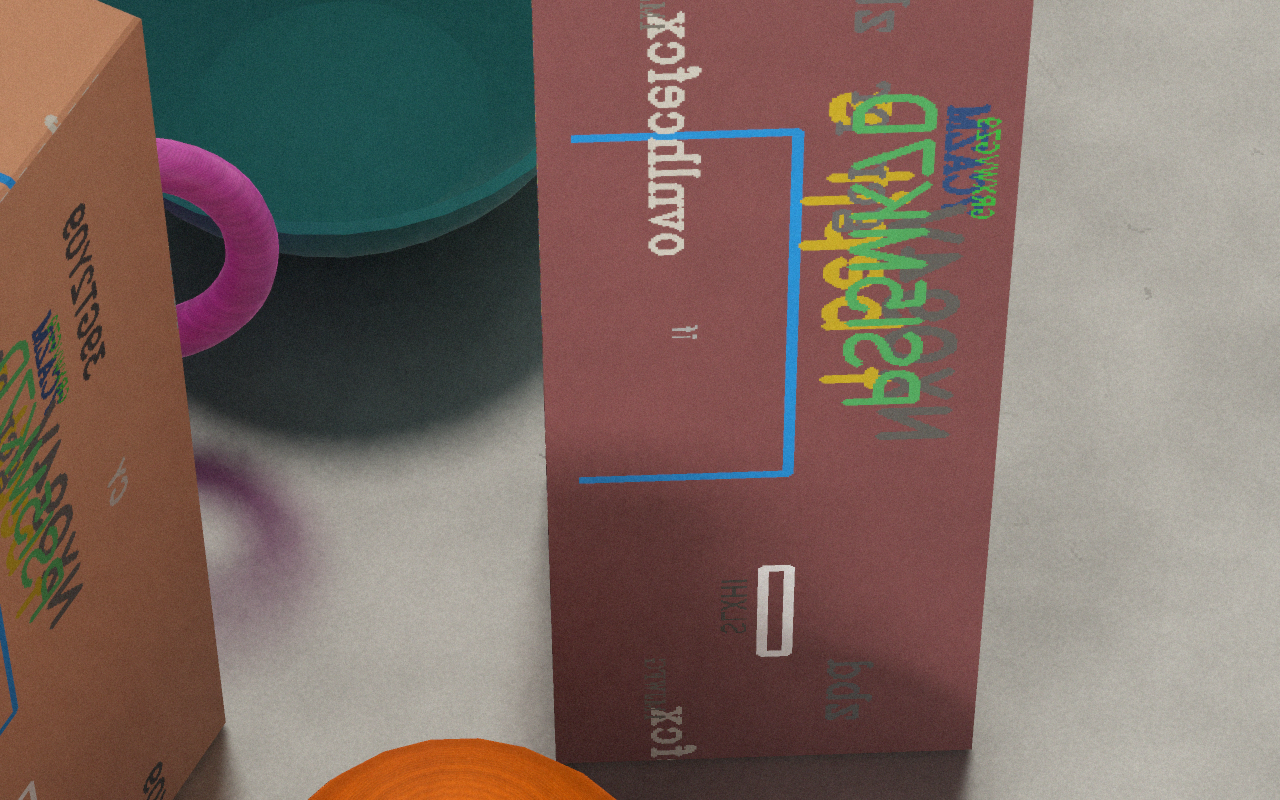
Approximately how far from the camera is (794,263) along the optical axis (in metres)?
0.89

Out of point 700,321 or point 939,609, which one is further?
point 939,609

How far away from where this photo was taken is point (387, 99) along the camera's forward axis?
1.09 m

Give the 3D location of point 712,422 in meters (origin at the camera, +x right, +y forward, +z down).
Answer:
(0.012, 0.920, 0.004)

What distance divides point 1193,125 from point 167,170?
0.731 feet

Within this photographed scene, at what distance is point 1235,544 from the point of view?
1.03 meters

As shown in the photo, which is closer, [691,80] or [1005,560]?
[691,80]

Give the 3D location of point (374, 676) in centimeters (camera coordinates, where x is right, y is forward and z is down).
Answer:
(-5.0, 101.7, 5.2)

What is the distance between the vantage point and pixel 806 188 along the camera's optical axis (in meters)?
0.87

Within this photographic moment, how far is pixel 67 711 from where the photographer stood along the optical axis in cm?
93.5

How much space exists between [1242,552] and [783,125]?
21.1cm

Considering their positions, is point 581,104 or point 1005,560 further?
point 1005,560

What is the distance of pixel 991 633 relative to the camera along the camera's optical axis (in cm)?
102.2

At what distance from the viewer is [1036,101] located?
43.25 inches

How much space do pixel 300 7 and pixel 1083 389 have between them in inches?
7.13

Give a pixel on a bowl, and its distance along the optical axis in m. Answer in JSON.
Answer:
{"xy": [349, 110], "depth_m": 1.093}

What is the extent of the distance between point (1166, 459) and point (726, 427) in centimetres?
15.1

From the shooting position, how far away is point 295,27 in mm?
1106
